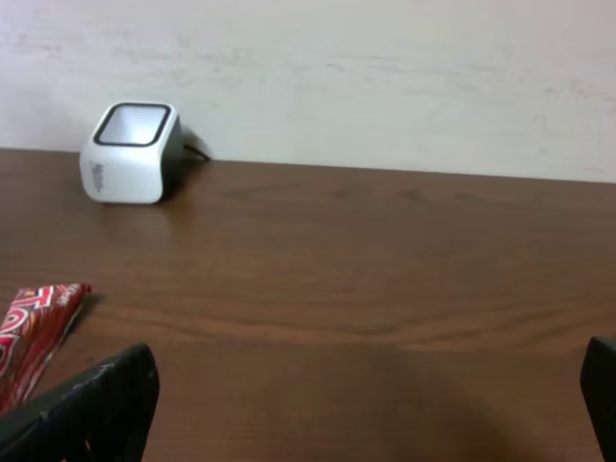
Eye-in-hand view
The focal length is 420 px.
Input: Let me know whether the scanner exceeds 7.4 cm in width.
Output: yes
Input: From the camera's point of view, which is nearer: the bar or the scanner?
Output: the bar
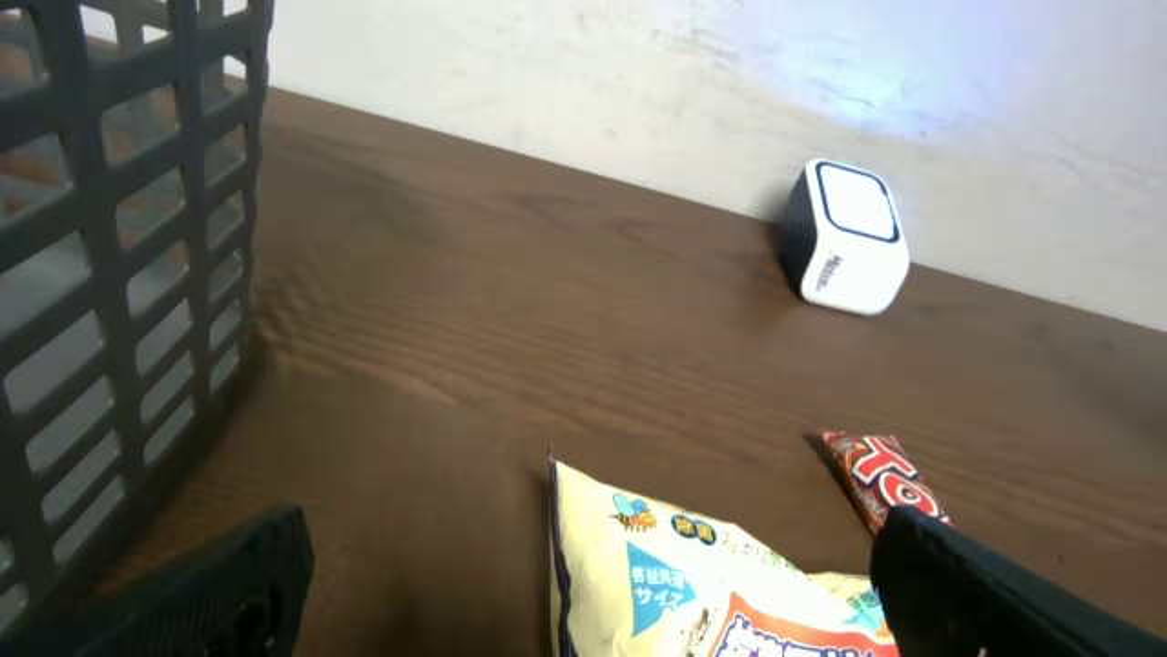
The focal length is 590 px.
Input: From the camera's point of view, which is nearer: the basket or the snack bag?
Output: the basket
